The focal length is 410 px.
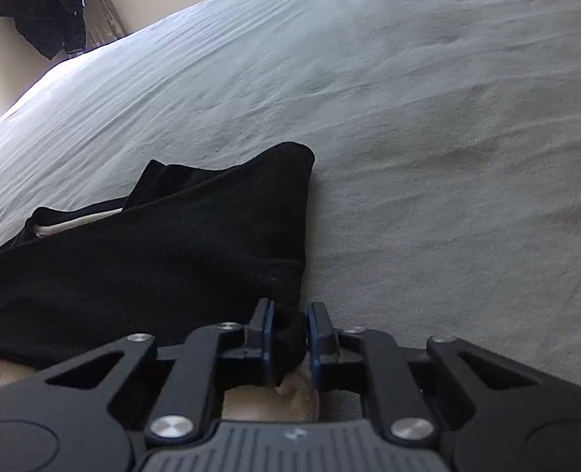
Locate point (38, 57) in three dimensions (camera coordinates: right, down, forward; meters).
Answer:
(-1.541, -1.059, 1.981)

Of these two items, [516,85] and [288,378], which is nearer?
[288,378]

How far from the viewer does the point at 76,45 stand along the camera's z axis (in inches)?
76.94

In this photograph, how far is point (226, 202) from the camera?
0.708 ft

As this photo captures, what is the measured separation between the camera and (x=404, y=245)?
0.184 m

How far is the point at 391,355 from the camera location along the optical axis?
0.281ft

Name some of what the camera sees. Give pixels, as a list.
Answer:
- white drawstring [80,222]

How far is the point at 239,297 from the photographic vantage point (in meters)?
0.171

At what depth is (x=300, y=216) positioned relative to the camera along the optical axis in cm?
20.0

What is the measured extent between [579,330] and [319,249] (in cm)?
12.5

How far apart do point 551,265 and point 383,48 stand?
0.929 feet

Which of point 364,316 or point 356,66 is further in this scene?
point 356,66

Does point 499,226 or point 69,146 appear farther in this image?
point 69,146

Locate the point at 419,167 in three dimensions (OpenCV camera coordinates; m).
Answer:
(0.072, -0.037, 0.217)

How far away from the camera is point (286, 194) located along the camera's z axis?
0.205 metres

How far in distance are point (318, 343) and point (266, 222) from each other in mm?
100

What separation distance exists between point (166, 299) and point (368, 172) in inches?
5.15

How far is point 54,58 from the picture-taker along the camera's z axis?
196.7 cm
